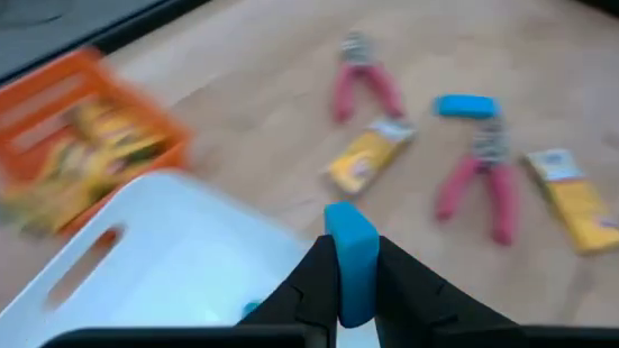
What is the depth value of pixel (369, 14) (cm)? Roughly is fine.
It's roughly 46 cm from the lens.

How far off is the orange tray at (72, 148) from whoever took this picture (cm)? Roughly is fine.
I'd say 31 cm.

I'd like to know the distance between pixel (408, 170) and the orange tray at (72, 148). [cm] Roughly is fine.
Straight line: 29 cm.

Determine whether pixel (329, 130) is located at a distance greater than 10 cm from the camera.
yes

